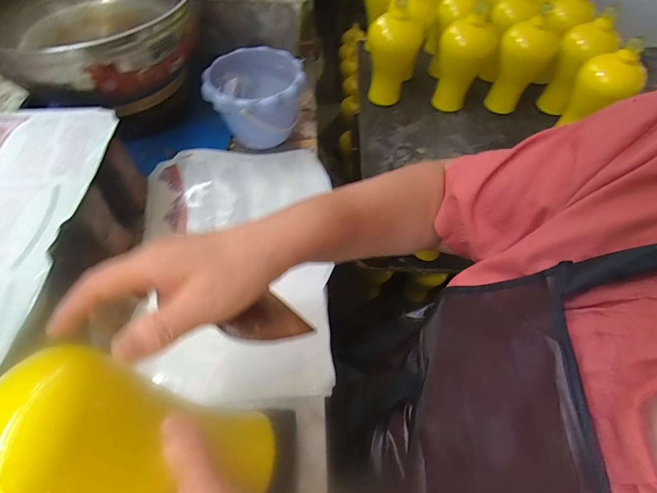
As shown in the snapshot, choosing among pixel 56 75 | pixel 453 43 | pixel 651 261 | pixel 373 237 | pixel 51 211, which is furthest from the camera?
pixel 453 43

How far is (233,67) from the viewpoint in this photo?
623 mm

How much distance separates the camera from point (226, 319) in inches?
8.75

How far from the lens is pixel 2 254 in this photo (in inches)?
14.24

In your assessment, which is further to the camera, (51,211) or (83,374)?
(51,211)

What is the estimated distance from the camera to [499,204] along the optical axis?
28.6cm

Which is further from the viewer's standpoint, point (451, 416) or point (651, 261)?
point (451, 416)

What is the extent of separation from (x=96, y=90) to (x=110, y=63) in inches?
1.97

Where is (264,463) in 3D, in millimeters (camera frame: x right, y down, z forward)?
(-46, 157, 259)

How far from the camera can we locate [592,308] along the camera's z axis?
0.209 meters

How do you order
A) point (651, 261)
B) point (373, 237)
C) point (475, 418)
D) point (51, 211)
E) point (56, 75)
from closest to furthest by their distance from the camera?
point (651, 261), point (475, 418), point (373, 237), point (51, 211), point (56, 75)

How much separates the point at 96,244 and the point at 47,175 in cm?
9.7

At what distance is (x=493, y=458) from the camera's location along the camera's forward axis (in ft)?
0.733

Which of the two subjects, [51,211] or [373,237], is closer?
[373,237]

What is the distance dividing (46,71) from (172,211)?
0.236m

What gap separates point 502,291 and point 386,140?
1.890 ft

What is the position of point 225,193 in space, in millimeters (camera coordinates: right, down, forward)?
(-164, -85, 571)

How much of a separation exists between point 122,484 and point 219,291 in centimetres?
12.3

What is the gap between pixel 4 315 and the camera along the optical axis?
32.6cm

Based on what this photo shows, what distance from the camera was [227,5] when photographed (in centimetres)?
67.5

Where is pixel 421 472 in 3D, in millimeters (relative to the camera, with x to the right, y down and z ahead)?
(69, 169, 267)

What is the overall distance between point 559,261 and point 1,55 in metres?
0.669

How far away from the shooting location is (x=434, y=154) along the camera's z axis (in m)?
0.753
